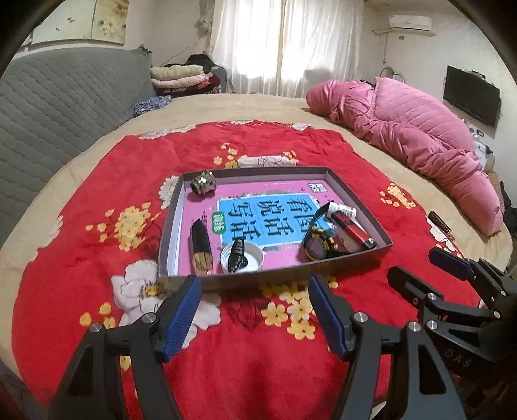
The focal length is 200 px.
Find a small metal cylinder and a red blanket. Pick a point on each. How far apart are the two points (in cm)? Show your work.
Small metal cylinder: pixel (202, 182), depth ≈ 31.2 cm
Red blanket: pixel (290, 355), depth ≈ 16.2 cm
Difference across the image ≈ 23.3 cm
Depth difference = 31.2 - 16.2 = 15.0 cm
Straight-line distance = √(difference across the image² + depth difference²) = √(23.3² + 15.0²) = 27.7 cm
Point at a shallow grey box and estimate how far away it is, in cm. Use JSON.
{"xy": [275, 275], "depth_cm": 20.7}
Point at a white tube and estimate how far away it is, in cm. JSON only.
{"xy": [335, 207], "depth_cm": 29.5}
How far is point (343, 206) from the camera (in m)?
0.292
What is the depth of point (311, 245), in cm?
23.3
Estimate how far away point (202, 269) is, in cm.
20.5
